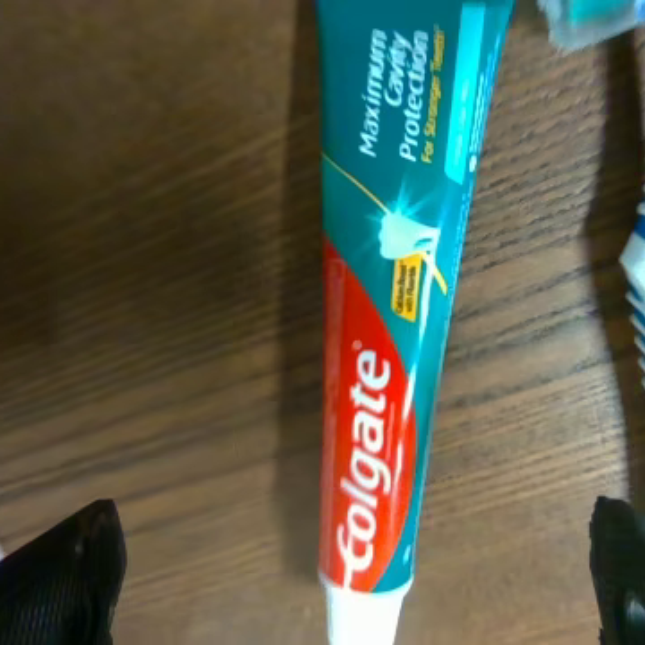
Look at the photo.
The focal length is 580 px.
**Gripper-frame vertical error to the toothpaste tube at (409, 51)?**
up by 0.072 metres

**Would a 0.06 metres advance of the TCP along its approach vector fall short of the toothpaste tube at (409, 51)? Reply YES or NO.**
NO

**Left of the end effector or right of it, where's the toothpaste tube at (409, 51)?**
right

